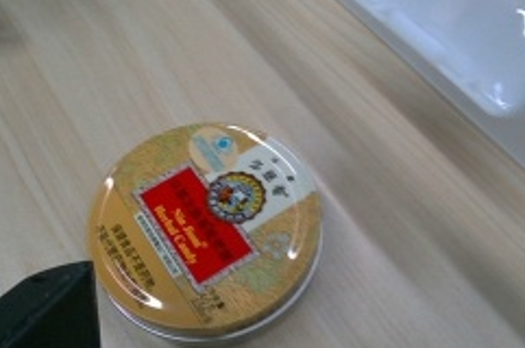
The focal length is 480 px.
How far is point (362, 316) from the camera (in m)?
0.149
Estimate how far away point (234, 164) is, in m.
0.150
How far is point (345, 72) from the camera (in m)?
0.194
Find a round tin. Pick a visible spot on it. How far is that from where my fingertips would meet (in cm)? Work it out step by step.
Where the fingertips would meet: at (302, 273), depth ≈ 11.2 cm
Round tin: at (203, 233), depth ≈ 14.0 cm
Ahead = object depth - fingertip depth = 14.0 - 11.2 = 2.8 cm
Right of the fingertips ≈ -2.7 cm
Down from the fingertips ≈ -1.0 cm
Distance = √(ahead² + right² + down²) = √(2.8² + (-2.7)² + (-1.0)²) = 4.0 cm
